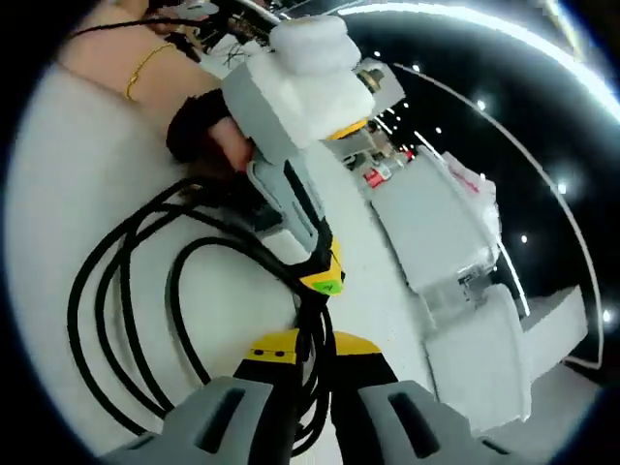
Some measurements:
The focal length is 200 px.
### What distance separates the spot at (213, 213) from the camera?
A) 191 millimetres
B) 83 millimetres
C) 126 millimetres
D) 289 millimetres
C

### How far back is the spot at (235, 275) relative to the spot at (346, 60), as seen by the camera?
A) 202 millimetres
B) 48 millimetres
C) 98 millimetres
B

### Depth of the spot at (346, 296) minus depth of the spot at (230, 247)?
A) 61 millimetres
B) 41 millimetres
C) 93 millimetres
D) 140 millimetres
C

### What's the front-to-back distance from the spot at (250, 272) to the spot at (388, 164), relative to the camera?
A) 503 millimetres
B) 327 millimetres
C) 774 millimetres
A

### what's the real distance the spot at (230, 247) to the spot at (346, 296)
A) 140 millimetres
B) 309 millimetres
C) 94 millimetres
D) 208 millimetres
A

